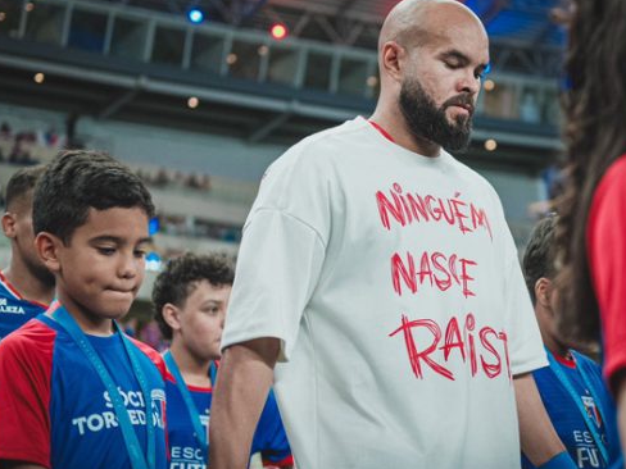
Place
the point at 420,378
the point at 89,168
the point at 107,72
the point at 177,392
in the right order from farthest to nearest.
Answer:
the point at 107,72 → the point at 177,392 → the point at 89,168 → the point at 420,378

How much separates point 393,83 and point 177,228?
20.1 meters

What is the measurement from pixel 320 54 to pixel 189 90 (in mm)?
3887

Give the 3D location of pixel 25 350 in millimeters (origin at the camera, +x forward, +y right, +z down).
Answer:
(2503, -724, 292)

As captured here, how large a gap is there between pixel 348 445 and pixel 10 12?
22719 mm

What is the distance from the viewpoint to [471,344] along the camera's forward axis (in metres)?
2.42

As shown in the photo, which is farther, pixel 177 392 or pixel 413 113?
pixel 177 392

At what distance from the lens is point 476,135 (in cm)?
2618

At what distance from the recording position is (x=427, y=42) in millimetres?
2762

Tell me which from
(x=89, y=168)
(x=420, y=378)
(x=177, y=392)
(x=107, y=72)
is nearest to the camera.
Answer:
(x=420, y=378)

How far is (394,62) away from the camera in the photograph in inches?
112

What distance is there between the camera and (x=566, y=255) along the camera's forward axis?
1407 mm

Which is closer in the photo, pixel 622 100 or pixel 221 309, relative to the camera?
pixel 622 100

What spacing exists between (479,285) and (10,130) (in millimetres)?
22487

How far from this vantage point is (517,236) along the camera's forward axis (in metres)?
25.8

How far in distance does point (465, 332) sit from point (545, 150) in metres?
25.1

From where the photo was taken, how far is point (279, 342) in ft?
7.57

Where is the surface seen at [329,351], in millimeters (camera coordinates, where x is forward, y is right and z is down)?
(2363, 38, 278)

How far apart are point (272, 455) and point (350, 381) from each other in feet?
5.05

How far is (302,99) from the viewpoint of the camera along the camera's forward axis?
24.9 meters

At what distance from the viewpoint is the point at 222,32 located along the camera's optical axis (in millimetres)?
25189

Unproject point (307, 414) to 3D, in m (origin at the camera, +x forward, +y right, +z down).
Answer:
(2.34, -0.01, 0.42)

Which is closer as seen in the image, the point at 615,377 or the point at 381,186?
the point at 615,377
